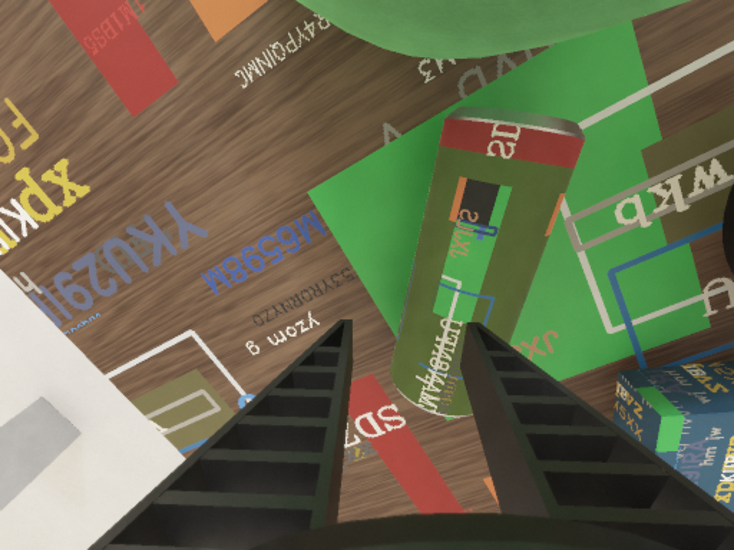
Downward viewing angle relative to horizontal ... 67 degrees
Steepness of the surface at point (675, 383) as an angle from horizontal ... 90 degrees
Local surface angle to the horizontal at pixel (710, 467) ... 0 degrees
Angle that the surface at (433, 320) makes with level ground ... 36 degrees
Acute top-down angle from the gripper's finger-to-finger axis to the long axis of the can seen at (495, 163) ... 82 degrees
